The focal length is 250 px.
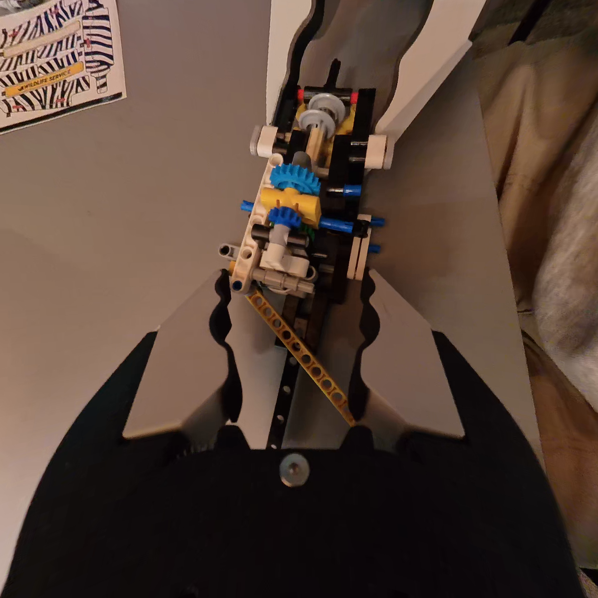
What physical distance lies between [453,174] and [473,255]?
0.164 ft

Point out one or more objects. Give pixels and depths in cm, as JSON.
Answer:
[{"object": "black beam", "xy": [284, 398], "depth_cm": 13.9}, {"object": "zebra-striped sticker sheet", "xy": [55, 64], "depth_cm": 19.9}, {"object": "yellow holed beam", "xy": [301, 352], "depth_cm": 13.0}, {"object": "grey table", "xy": [129, 226], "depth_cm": 17.8}, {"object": "lego model", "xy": [310, 194], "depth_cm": 10.7}]

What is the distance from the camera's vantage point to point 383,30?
16.2cm

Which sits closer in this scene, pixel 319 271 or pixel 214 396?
pixel 214 396

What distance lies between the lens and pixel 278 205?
0.107m

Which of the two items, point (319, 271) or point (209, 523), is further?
point (319, 271)

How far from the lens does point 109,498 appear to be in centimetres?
4.9

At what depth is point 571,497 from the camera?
0.512 ft

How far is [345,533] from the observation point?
0.042 m

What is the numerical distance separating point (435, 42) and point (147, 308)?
8.07 inches

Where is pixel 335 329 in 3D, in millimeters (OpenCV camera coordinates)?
(22, 18, 152)

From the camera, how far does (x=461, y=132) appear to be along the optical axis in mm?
149

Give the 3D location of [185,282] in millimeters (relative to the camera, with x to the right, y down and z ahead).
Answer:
(-76, -11, 169)

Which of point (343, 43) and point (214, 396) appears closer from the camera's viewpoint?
point (214, 396)

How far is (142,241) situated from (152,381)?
0.139 m

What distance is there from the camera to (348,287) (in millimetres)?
152

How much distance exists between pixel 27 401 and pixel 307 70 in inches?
11.81

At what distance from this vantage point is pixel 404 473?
0.050 metres
